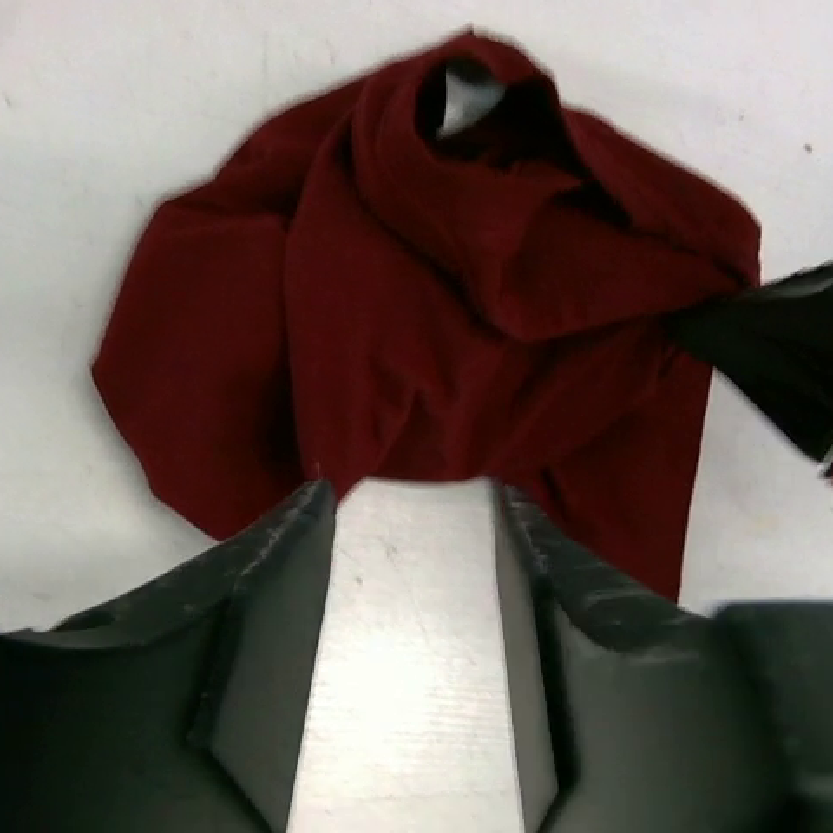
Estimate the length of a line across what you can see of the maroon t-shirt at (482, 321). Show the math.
Physical size ≈ 29.7 cm
Edge pixels: (143, 233), (709, 380)
Apparent size = √((709 - 143)² + (380 - 233)²) = 585 px
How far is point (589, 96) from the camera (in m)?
0.38
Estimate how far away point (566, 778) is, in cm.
7.0
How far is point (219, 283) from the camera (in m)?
0.27
